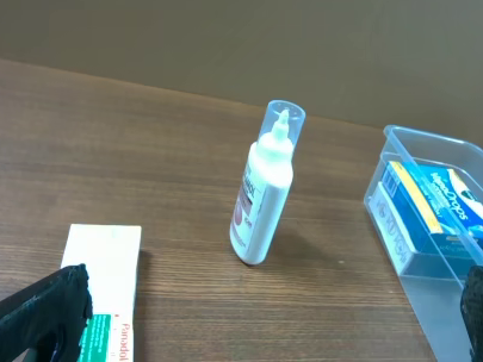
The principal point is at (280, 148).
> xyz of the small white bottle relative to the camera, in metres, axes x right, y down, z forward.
(-0.008, 0.020, 0.288)
